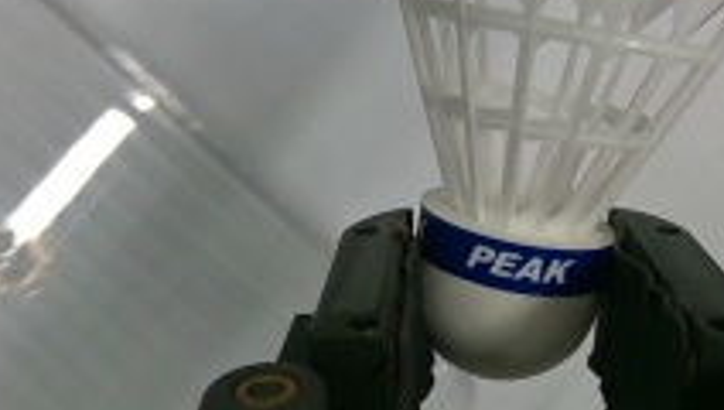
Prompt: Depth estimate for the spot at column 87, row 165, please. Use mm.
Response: The depth is 249 mm.

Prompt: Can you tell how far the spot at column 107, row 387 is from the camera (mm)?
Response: Looks like 248 mm.

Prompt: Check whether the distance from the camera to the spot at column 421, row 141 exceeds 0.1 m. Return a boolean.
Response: True

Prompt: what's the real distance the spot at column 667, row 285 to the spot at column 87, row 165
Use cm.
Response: I'd say 21.0 cm.

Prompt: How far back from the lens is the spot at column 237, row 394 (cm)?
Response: Maybe 7.2 cm.

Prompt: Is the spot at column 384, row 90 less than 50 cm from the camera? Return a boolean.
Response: True

